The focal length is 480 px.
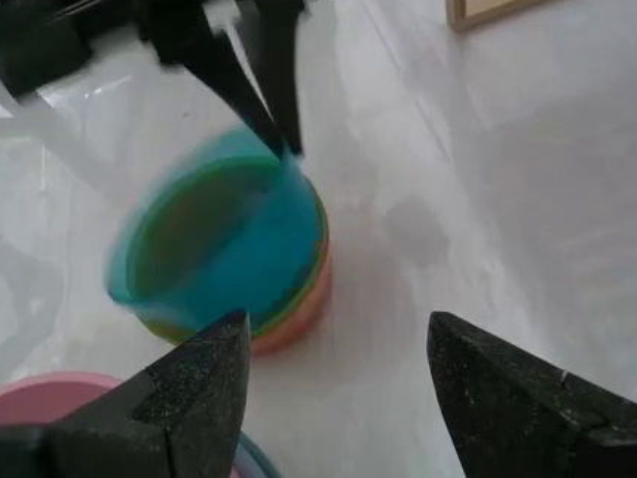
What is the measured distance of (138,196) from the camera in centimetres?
37.3

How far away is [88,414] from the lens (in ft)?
0.191

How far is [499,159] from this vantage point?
0.304m

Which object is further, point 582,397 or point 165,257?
point 165,257

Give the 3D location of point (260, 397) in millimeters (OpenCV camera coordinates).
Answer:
(-33, 88, 265)

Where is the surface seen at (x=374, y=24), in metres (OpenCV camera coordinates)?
(0.046, -0.177, 0.402)

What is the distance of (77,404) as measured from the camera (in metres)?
0.144

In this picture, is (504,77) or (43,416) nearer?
(43,416)

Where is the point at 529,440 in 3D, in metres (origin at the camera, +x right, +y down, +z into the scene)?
(0.030, 0.029, 0.070)

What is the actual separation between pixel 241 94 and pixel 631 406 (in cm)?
18.6

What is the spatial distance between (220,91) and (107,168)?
0.769 feet

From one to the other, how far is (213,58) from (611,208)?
8.78 inches

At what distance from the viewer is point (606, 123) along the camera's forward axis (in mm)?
297

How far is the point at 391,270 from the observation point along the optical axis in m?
0.284

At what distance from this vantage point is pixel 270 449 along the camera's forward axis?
0.248 meters

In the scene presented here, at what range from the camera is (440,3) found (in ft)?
1.290

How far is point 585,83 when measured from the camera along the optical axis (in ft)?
1.039

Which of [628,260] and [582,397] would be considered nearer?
[582,397]

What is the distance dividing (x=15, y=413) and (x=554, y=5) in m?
0.411

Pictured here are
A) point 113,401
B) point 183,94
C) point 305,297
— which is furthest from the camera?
point 183,94

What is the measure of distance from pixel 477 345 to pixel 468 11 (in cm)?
35.0

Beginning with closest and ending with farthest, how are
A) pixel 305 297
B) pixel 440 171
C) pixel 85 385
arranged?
pixel 85 385 < pixel 305 297 < pixel 440 171

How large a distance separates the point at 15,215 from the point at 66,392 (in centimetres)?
32.5
